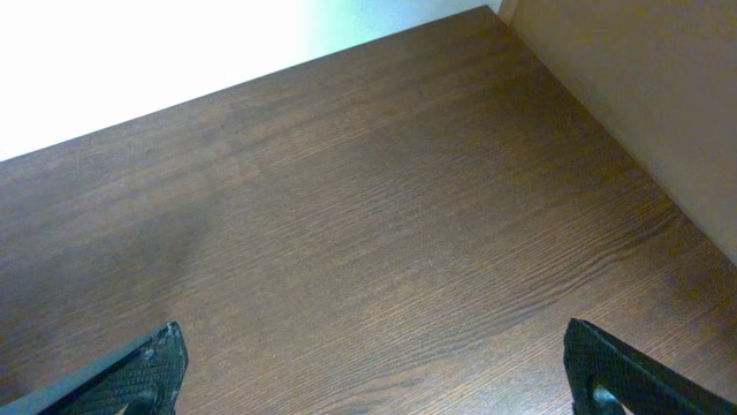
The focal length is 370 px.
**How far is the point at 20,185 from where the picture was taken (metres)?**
0.422

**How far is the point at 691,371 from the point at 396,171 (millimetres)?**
352

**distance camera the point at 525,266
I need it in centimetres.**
39.6

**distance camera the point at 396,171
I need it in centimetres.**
44.5

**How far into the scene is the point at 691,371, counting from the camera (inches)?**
14.0

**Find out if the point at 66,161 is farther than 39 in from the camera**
no

